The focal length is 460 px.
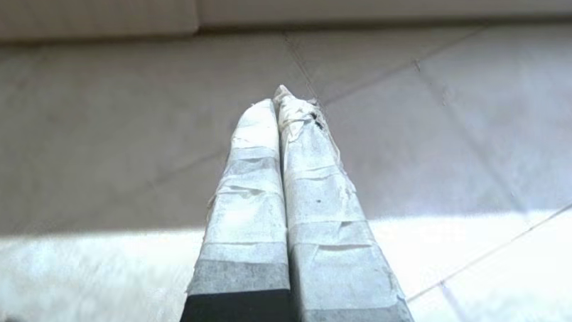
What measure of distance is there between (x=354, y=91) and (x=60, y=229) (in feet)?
1.816

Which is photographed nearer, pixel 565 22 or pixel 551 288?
pixel 551 288

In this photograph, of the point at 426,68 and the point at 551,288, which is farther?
the point at 426,68

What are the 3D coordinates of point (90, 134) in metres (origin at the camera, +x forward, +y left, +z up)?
(0.751, 0.336, 0.044)

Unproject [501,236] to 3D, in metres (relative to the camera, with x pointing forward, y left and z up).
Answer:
(0.768, -0.340, -0.119)

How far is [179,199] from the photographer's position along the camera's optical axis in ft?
2.401

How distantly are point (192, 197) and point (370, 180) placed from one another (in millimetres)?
296

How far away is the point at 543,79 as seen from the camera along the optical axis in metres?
0.887

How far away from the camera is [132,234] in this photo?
0.704 m

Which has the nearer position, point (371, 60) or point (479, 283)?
point (479, 283)

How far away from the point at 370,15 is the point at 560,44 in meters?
0.391

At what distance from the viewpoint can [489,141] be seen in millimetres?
829

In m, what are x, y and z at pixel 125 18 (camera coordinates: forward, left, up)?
(0.726, 0.269, 0.238)

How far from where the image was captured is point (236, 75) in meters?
0.823

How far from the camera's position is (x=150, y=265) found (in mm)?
692

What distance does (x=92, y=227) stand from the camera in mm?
700

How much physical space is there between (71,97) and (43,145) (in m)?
0.098

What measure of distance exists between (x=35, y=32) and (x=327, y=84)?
52.1cm

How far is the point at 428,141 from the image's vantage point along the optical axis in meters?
0.821

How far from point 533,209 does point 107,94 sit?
0.745m

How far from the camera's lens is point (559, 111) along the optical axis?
2.831ft
